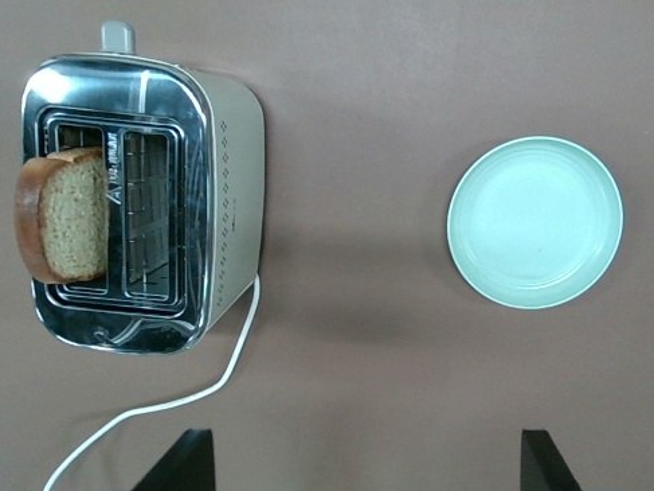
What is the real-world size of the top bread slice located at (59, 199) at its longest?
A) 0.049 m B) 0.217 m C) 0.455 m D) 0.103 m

D

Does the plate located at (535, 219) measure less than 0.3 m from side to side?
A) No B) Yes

B

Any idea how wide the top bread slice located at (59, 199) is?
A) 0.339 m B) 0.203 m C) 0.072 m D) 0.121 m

C

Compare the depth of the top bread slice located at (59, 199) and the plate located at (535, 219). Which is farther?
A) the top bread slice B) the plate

B

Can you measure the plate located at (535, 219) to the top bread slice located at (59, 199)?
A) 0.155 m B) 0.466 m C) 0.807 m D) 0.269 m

B

